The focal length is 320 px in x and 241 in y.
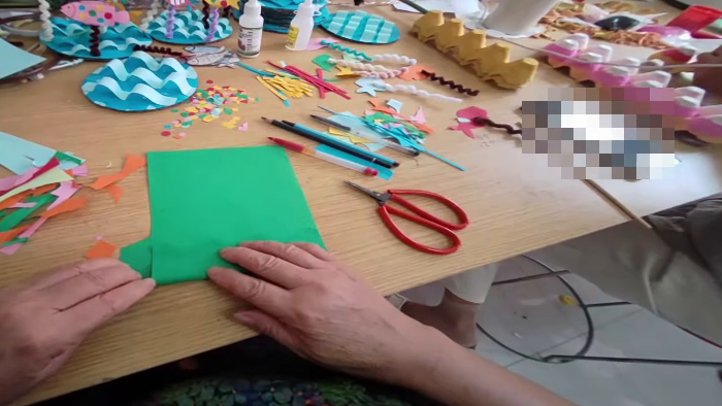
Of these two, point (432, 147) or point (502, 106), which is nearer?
point (432, 147)

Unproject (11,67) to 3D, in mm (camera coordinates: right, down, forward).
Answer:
(-402, -205, 247)

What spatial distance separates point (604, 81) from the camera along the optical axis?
0.606 m

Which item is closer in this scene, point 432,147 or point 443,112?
point 432,147

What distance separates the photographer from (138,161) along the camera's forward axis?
267 millimetres

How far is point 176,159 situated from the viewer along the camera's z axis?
0.927 ft

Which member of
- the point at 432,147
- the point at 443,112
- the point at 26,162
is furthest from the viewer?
the point at 443,112

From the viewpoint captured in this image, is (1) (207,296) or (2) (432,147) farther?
(2) (432,147)

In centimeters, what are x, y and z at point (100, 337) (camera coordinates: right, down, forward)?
(-16.8, 12.1, 19.6)

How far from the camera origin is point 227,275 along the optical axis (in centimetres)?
22.6

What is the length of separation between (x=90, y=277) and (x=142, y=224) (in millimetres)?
80

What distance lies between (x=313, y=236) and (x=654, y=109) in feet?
2.261

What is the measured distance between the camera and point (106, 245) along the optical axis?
0.222 metres

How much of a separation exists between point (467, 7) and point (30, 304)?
0.939m

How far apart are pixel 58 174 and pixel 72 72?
0.213 meters

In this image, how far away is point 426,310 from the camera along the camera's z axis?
1025 mm

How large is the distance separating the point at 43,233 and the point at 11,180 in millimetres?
80

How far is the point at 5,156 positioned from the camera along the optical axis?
0.215 metres

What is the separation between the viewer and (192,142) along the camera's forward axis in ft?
0.988

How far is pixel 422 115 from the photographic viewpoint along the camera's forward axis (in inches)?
17.57

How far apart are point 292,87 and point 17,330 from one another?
40.1cm

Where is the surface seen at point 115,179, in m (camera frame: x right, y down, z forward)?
(-0.221, -0.023, 0.248)

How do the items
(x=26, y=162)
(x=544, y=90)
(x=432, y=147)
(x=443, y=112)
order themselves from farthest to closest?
(x=544, y=90)
(x=443, y=112)
(x=432, y=147)
(x=26, y=162)
